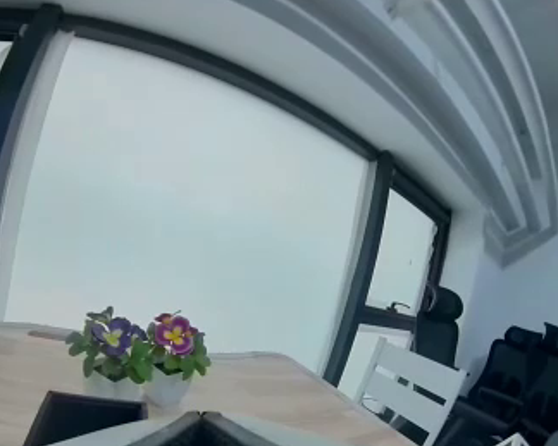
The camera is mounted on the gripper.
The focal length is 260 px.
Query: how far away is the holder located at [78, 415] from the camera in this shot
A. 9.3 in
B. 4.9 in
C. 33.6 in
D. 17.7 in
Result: B.
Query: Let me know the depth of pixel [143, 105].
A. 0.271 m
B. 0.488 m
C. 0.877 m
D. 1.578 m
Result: C.
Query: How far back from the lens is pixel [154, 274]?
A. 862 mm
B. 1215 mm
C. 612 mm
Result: A.
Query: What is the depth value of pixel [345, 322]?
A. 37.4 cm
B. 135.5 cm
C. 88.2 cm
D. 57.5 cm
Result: B.
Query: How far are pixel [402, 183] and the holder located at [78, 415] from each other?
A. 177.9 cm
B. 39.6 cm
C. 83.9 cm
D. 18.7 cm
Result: A.
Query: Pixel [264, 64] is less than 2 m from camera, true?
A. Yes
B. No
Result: A.
